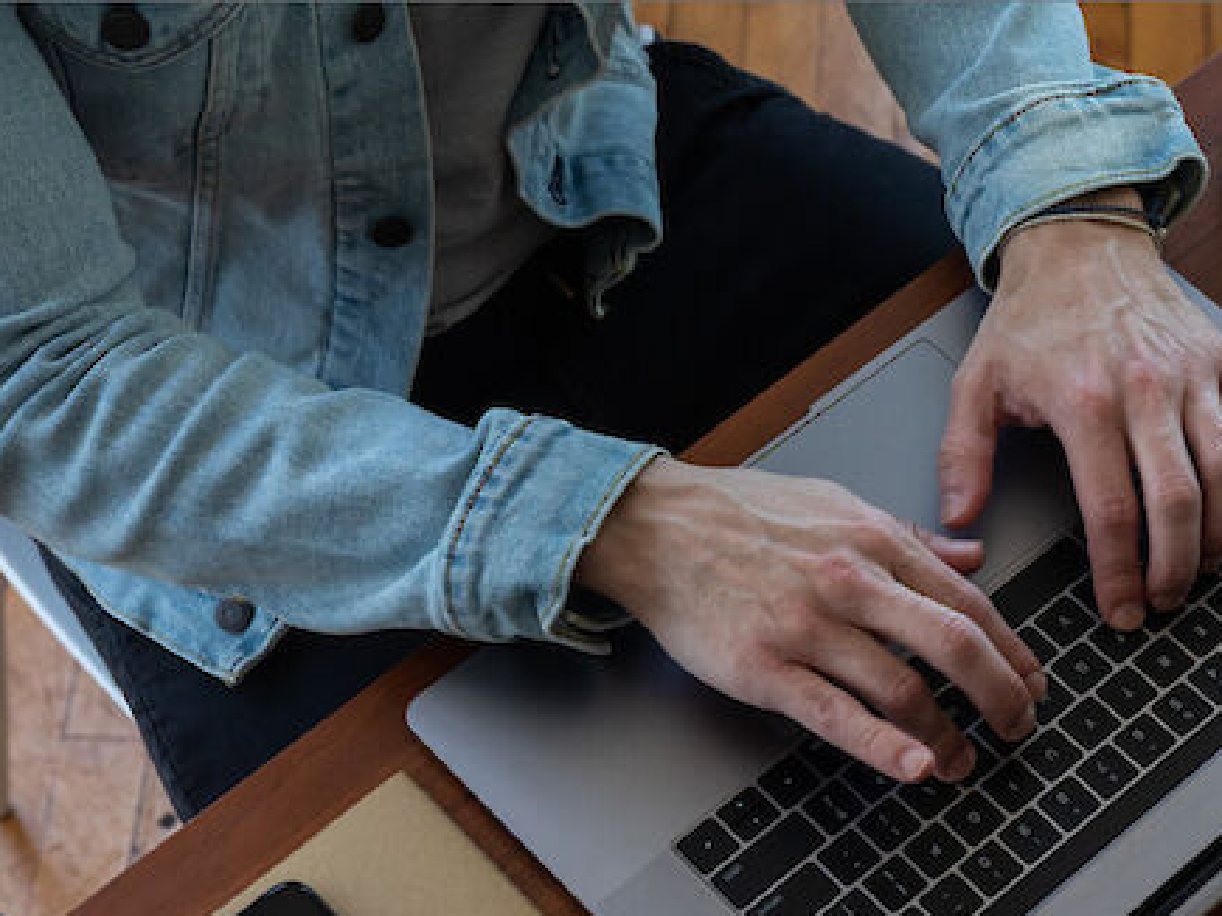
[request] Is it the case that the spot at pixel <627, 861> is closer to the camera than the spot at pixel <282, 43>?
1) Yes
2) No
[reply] 1) Yes
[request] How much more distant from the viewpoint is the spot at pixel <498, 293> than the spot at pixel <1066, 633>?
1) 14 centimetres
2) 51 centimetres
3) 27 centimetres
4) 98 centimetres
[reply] 3) 27 centimetres
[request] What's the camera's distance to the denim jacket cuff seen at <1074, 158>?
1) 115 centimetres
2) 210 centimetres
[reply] 1) 115 centimetres
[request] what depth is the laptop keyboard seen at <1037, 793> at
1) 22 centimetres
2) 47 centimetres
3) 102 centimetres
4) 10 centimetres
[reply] 3) 102 centimetres
